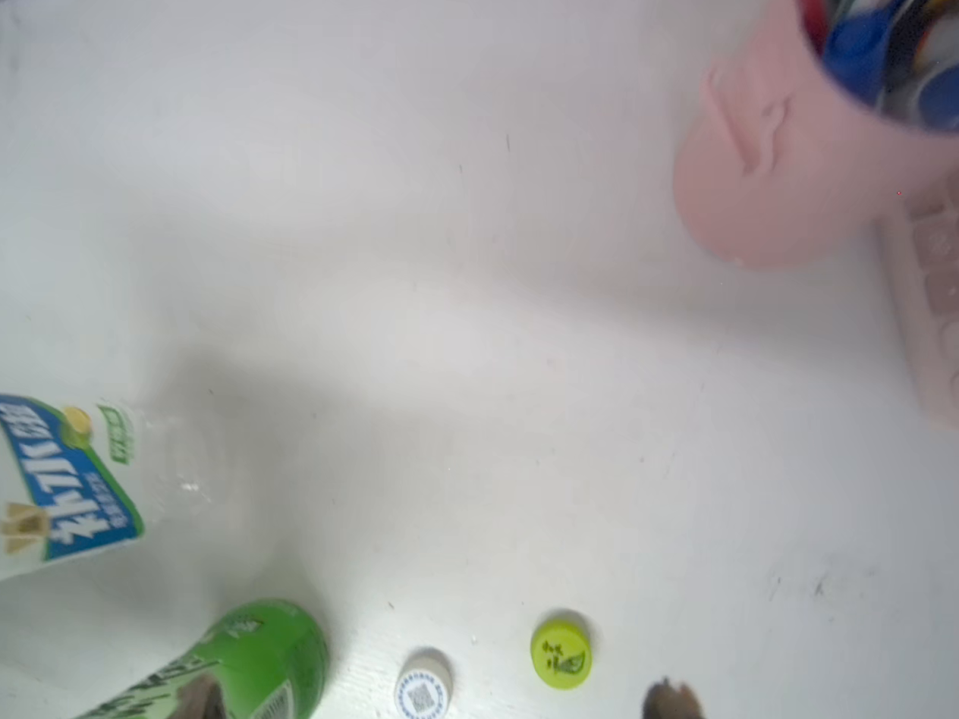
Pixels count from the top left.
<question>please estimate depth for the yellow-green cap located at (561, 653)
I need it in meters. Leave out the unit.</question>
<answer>0.258</answer>
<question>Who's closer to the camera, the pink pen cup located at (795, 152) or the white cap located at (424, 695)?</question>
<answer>pink pen cup</answer>
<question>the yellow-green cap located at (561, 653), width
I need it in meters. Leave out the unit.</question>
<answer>0.030</answer>
